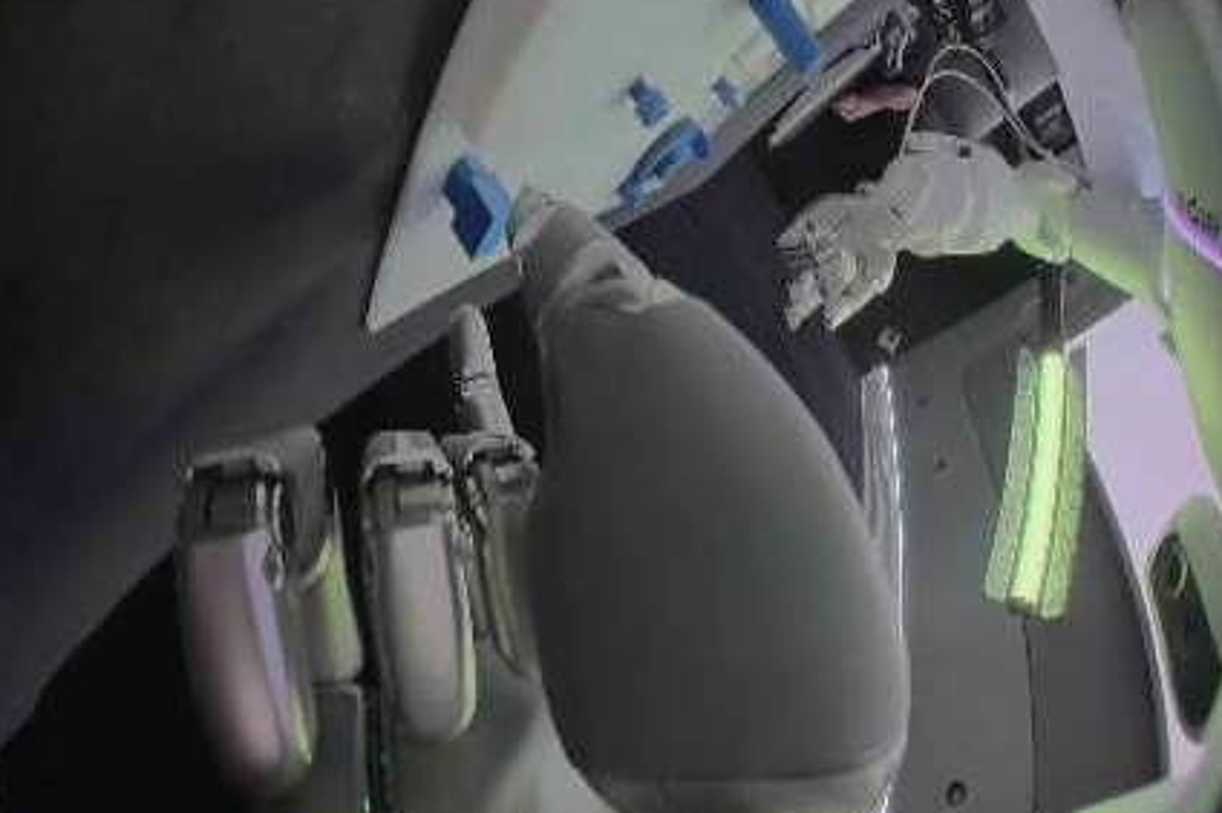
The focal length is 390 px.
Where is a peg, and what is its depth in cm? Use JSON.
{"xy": [471, 197], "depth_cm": 12.2}
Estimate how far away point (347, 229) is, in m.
0.117
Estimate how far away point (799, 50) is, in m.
0.124
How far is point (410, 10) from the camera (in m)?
0.069
